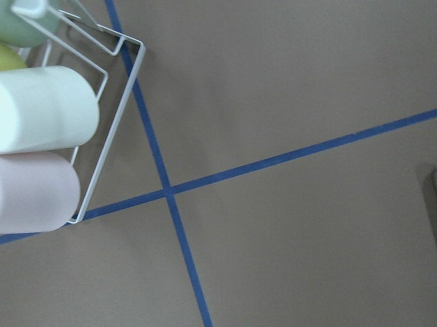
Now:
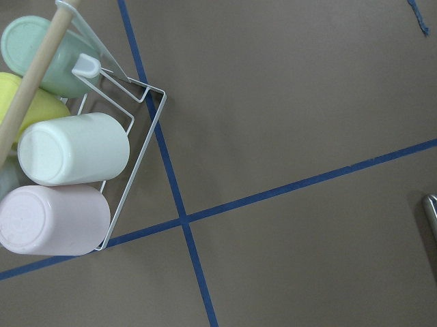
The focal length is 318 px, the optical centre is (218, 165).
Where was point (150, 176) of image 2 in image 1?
[129, 142]
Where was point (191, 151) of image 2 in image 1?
[176, 114]
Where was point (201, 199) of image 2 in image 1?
[187, 168]
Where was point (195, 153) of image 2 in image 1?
[180, 116]
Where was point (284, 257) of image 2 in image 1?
[278, 232]
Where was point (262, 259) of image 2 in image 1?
[254, 234]
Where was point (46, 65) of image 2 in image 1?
out of view
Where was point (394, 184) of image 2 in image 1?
[402, 153]
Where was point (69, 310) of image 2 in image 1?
[44, 287]
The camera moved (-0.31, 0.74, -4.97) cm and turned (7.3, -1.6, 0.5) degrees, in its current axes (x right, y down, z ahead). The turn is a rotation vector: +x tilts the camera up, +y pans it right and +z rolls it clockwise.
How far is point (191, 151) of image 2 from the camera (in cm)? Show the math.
Match in image 1: (176, 114)
Lens distortion: small
Without the rotation = (176, 114) rotated by (-7.3, 1.6, -0.5) degrees = (185, 155)
Shift in x = 185 - 191 = -6 px, too small to triangulate
Estimated depth ≈ 43.6 cm
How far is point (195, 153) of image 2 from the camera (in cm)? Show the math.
Match in image 1: (180, 116)
Lens distortion: small
Without the rotation = (180, 116) rotated by (-7.3, 1.6, -0.5) degrees = (189, 157)
Shift in x = 189 - 195 = -6 px, too small to triangulate
Estimated depth ≈ 43.6 cm
